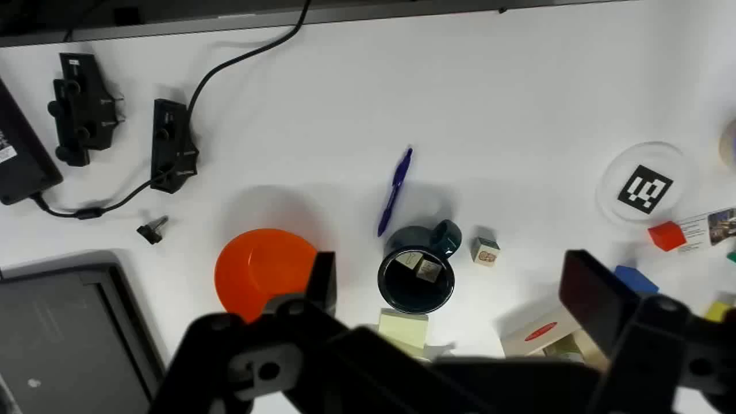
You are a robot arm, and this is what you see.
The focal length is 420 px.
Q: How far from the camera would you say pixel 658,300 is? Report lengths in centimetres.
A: 11.7
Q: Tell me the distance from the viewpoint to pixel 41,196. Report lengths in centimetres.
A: 66.2
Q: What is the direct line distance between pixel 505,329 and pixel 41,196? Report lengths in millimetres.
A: 766
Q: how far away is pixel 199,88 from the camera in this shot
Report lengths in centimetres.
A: 58.2
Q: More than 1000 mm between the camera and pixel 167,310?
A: Nope.
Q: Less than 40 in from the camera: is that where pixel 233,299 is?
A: Yep.
